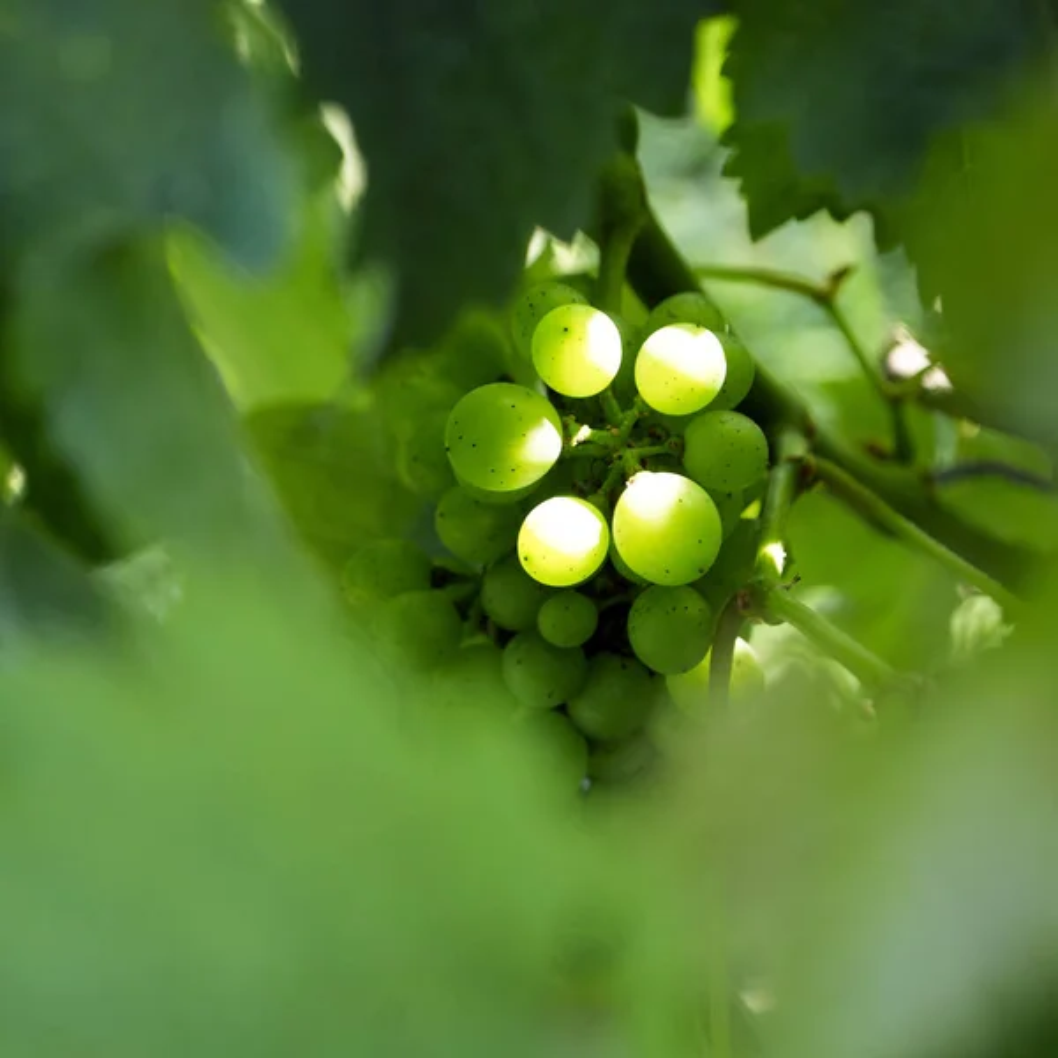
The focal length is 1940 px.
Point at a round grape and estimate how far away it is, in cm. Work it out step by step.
Location: (503, 438)
Endpoints: (445, 443), (561, 431)
Span in the image = sqrt((561 - 445)^2 + (443 - 431)^2) = 117 px
True span ≈ 1.4 cm
Depth = focal length * true span / span in the image = 1940 * 1.4 / 117 = 23.2 cm
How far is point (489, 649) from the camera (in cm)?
25.4
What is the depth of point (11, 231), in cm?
23.8
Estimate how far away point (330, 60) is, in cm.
22.3
